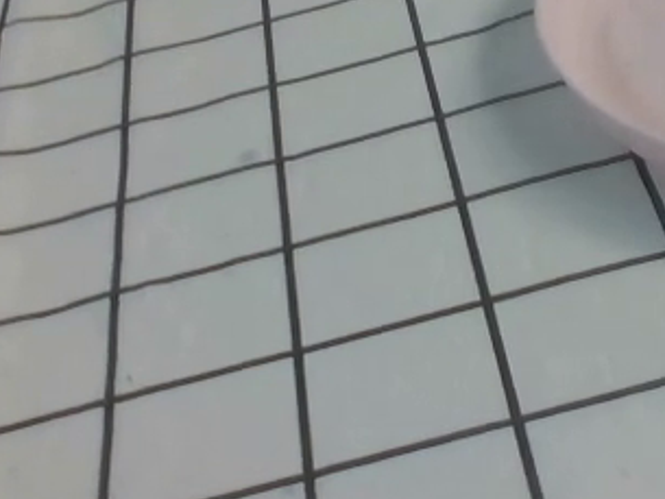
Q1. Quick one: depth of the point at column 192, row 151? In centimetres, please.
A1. 41.1

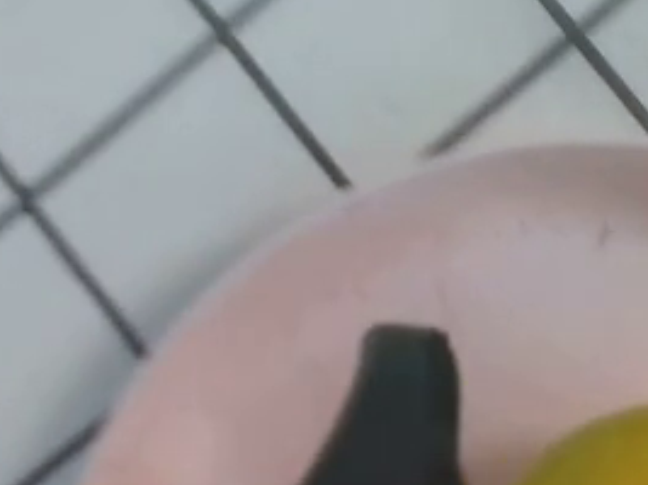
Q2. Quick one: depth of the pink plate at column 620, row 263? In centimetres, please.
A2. 24.9

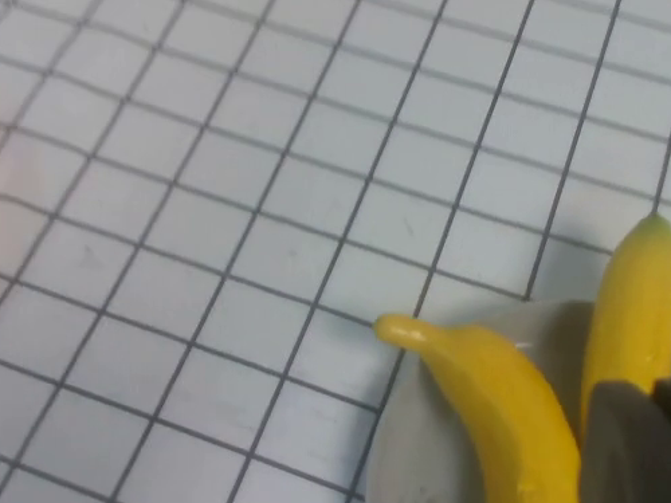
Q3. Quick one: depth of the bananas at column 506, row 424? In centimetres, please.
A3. 32.9

